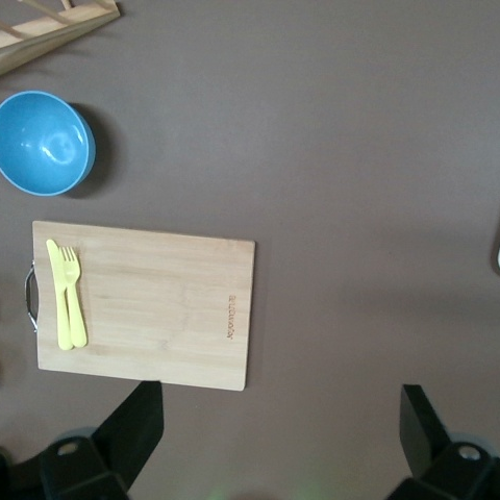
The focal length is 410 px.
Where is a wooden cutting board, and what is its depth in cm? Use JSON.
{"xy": [166, 297], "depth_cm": 60.9}
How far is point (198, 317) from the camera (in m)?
0.614
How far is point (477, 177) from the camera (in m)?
0.579
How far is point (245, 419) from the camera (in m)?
0.656
